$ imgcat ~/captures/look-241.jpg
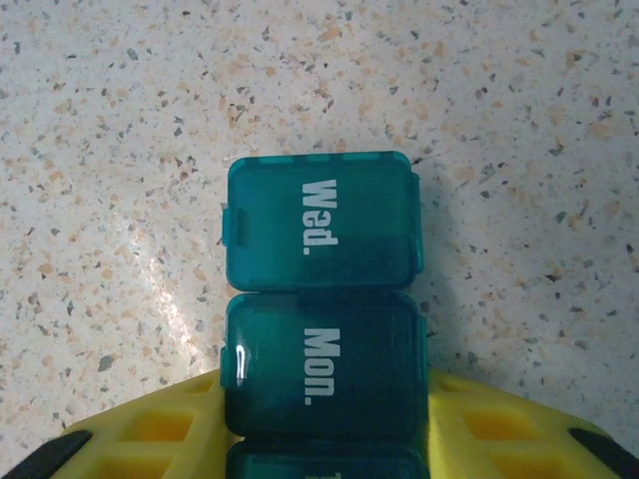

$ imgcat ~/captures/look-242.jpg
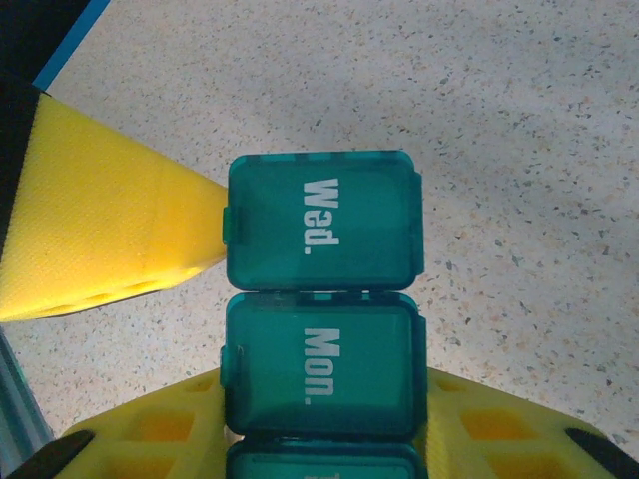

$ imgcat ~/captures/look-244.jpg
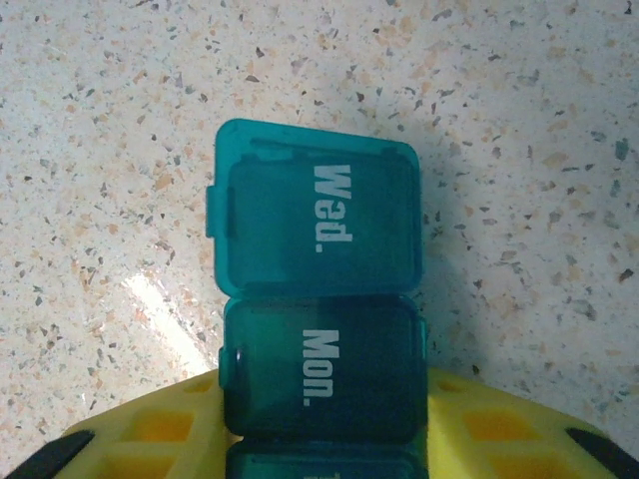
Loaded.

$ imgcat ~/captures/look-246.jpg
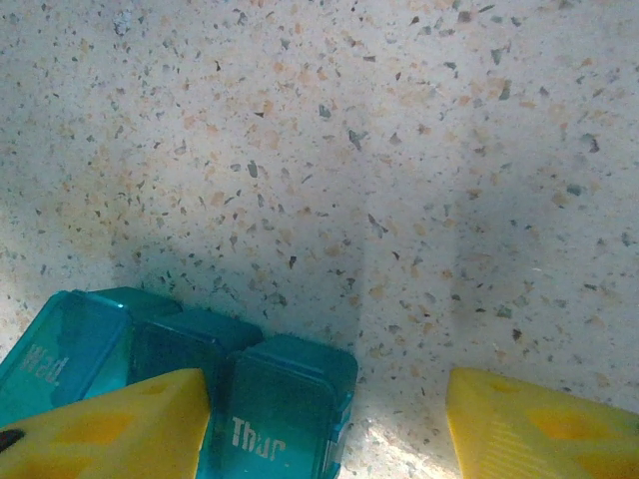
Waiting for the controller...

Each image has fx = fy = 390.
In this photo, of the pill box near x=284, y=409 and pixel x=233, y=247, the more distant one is pixel x=233, y=247.
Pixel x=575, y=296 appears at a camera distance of 9 cm.
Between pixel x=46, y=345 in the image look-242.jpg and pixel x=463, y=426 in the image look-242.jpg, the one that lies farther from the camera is pixel x=46, y=345 in the image look-242.jpg.
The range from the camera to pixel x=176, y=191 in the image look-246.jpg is 12 cm.
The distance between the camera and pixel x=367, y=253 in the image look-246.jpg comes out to 10 cm.
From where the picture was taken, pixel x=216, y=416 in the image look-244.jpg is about 7 cm away.
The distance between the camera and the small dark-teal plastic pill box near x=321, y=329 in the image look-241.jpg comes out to 8 cm.
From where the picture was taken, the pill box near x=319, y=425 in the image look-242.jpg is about 7 cm away.
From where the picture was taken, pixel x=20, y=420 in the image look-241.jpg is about 11 cm away.
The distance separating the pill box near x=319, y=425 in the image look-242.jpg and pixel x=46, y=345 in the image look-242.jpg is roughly 34 cm.
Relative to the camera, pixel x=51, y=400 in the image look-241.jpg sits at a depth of 10 cm.
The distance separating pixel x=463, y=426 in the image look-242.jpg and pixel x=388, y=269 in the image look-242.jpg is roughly 3 cm.
